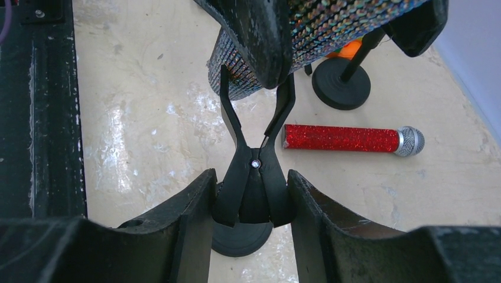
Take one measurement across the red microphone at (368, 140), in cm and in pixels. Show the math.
Physical size ≈ 22.3 cm
Endpoints: (283, 139), (424, 141)
Size in the image = sqrt((424 - 283)^2 + (141 - 139)^2) = 141 px
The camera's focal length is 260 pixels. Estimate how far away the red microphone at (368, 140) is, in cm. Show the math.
Distance = focal length * physical size / size in the image = 260 * 22.3 / 141 = 41.1 cm
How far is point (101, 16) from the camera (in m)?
0.485
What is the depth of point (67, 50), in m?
0.446
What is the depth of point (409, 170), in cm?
43.5
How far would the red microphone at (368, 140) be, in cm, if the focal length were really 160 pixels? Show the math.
Distance = focal length * physical size / size in the image = 160 * 22.3 / 141 = 25.3 cm
